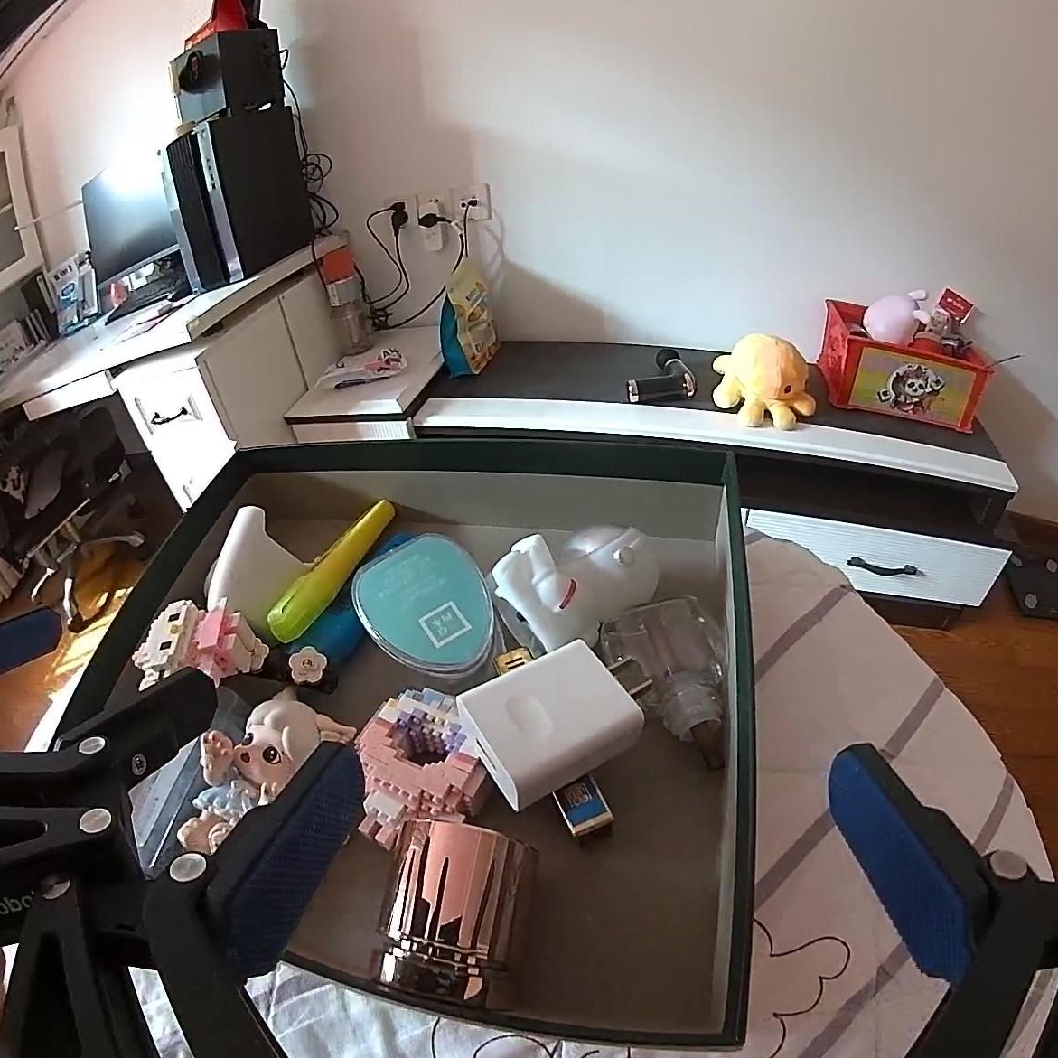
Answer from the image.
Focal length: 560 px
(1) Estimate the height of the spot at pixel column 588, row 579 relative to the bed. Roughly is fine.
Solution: 4 centimeters.
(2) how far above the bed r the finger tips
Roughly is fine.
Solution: 7 centimeters.
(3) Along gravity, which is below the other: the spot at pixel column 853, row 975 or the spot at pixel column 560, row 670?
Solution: The spot at pixel column 853, row 975.
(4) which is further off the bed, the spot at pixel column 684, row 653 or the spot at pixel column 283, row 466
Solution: The spot at pixel column 283, row 466.
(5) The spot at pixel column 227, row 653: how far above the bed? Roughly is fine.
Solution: 5 centimeters.
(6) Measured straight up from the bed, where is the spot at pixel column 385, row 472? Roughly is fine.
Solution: 4 centimeters.
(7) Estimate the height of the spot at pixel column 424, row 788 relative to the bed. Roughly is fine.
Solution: 3 centimeters.
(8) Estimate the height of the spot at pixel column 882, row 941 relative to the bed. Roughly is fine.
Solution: 0 centimeters.
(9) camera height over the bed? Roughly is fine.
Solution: 19 centimeters.
